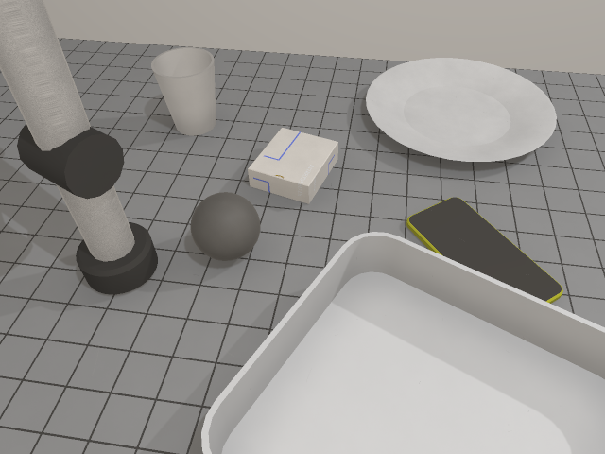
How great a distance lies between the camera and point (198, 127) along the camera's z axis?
0.644 m

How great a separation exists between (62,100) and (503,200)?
1.451 feet

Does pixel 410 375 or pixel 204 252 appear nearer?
pixel 410 375

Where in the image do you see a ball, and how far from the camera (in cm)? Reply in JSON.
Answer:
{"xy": [225, 226], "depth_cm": 46.0}

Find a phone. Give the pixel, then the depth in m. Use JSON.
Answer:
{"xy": [480, 247], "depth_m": 0.498}

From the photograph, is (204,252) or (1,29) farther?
(204,252)

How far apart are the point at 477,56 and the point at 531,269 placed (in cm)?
78.1

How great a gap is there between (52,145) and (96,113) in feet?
1.157

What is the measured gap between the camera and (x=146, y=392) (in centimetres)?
41.2

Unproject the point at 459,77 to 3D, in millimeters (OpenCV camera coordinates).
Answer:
(227, -216, 720)

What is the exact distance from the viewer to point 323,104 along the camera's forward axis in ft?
2.286

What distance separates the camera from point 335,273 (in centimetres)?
44.1

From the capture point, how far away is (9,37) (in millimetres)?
313

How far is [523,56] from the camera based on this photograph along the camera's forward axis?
3.592 feet

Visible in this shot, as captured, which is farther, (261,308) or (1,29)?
(261,308)

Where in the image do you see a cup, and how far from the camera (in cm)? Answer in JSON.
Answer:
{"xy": [188, 91], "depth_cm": 59.8}

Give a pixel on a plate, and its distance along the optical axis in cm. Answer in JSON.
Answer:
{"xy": [460, 110], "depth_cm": 67.3}

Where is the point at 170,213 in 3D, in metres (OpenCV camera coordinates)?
(-0.144, -0.015, 0.556)

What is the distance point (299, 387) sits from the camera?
40.8 cm

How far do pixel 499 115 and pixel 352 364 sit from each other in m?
0.419

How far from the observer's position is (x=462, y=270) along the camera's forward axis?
422 mm
